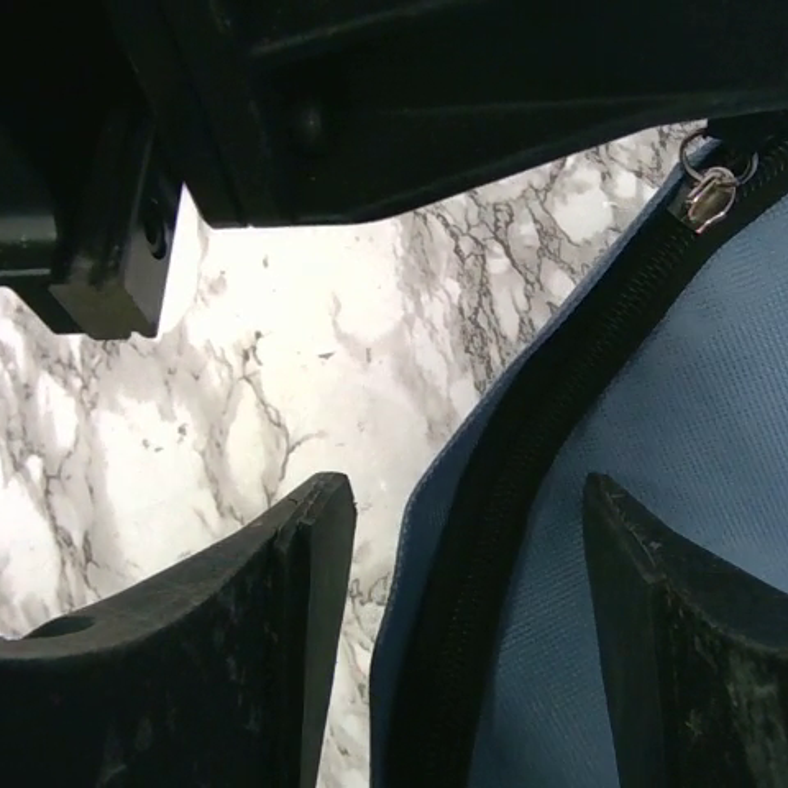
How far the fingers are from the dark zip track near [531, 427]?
Looks like 19 millimetres.
